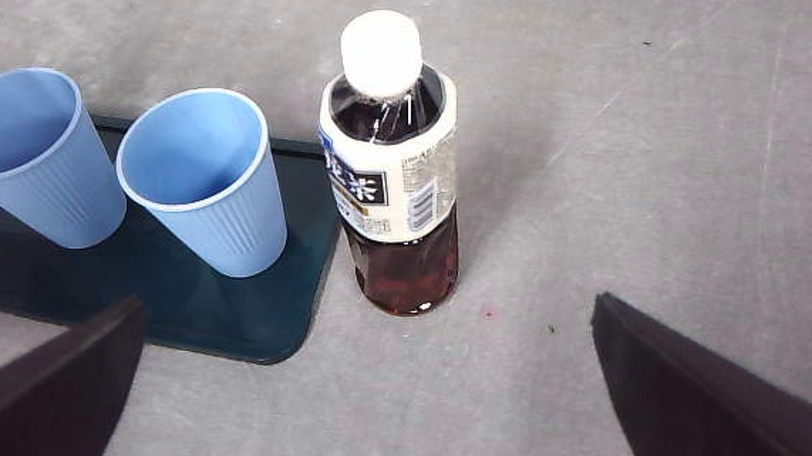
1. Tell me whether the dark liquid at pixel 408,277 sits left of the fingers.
no
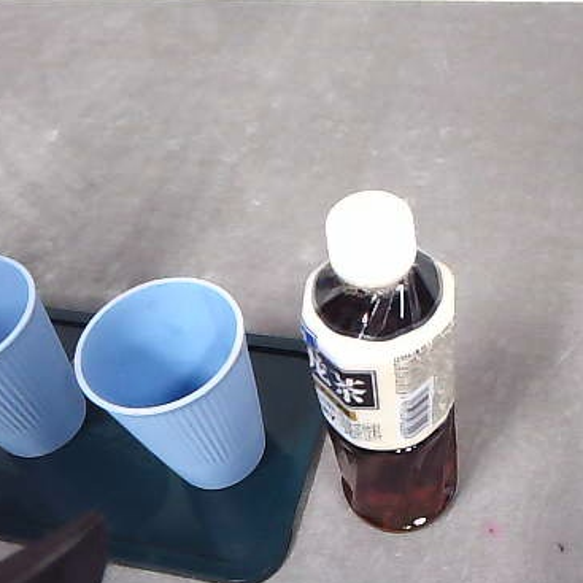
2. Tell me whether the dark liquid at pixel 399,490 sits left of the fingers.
no
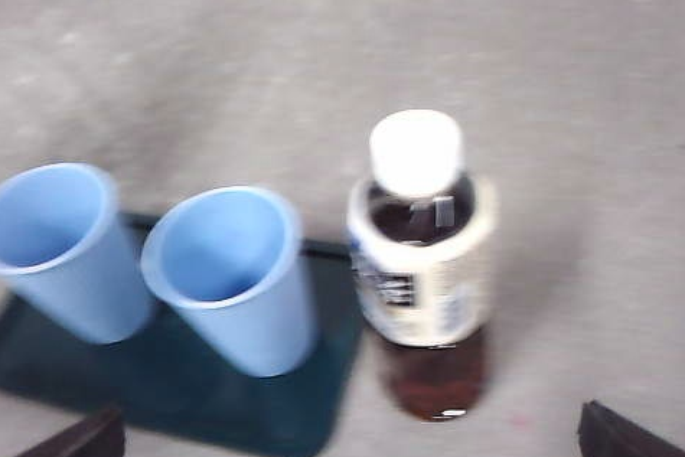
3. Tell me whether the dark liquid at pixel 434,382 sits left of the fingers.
no
